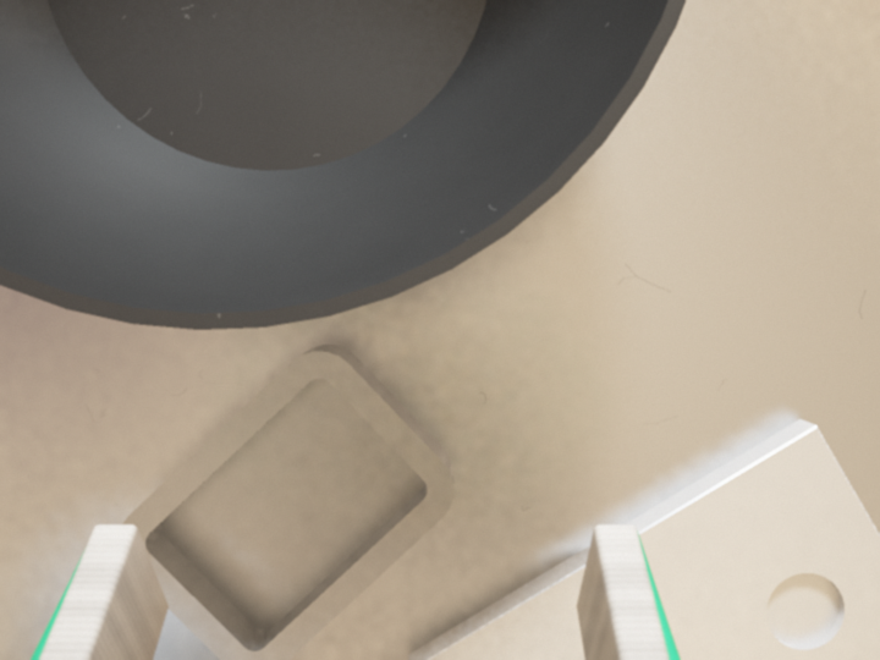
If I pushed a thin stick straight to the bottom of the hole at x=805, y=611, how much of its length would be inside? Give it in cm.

About 0.3 centimetres.

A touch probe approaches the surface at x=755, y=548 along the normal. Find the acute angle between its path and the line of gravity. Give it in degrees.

About 0°.

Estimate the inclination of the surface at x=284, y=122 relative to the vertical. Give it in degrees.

About 90°.

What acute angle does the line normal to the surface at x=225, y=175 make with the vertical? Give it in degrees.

About 46°.

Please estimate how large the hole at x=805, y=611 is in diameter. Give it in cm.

About 2.7 centimetres.

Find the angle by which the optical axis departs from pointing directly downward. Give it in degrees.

About 4°.

